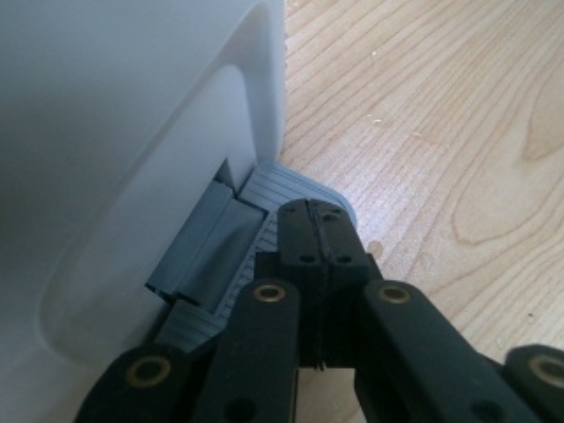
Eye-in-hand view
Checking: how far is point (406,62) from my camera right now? 15.9 cm
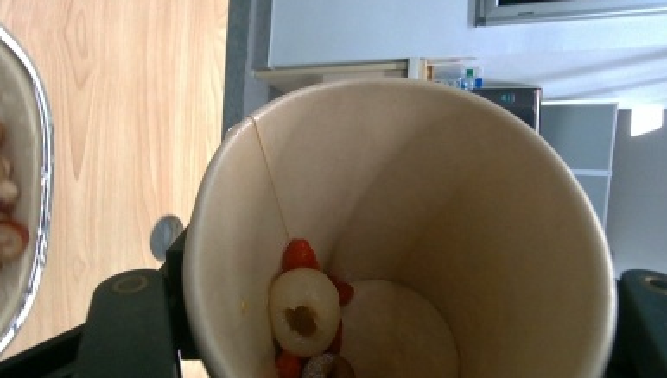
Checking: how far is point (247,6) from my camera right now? 155.6 cm
